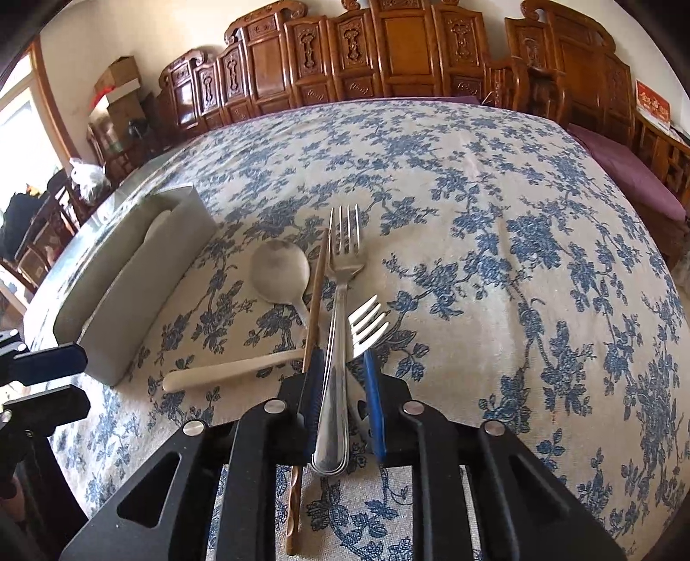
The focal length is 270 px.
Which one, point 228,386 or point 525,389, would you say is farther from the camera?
point 228,386

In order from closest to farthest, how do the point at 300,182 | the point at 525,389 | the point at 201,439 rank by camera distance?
the point at 201,439 → the point at 525,389 → the point at 300,182

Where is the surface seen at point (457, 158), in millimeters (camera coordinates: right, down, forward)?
(133, -156, 263)

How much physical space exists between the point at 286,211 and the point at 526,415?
25.1 cm

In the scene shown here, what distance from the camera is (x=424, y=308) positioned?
0.503ft

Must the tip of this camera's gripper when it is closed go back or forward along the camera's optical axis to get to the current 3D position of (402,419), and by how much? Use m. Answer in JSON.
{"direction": "back", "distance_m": 0.053}

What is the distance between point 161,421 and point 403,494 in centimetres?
15.6

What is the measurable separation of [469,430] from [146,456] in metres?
0.192

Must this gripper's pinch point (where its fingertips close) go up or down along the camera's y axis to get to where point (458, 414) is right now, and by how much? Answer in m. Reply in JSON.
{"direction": "down", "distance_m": 0.024}

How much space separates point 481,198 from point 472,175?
0.147 ft

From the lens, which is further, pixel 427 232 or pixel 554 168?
pixel 554 168

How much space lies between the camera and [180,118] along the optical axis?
1.296 metres

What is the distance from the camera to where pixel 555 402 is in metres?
0.099

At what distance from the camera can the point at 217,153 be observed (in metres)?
0.465

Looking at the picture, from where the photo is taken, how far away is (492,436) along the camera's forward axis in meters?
0.062

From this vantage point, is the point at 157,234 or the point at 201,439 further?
the point at 157,234

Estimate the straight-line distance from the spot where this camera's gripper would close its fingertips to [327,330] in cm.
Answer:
3.2

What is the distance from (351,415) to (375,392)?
0.136 ft

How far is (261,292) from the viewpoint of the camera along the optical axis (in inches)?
7.19

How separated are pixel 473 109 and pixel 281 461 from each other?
601 millimetres

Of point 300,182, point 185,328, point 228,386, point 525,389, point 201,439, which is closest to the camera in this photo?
point 201,439

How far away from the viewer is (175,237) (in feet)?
0.663

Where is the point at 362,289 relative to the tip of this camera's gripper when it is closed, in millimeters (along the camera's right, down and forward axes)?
(11, -37, 41)

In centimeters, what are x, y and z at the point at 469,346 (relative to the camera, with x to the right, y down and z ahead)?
(6.9, 3.0, 13.2)

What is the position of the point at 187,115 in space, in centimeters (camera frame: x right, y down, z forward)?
(-105.4, -118.9, 127.2)

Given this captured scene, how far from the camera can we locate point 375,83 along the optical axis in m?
0.916

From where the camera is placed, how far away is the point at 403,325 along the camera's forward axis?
14.9 cm
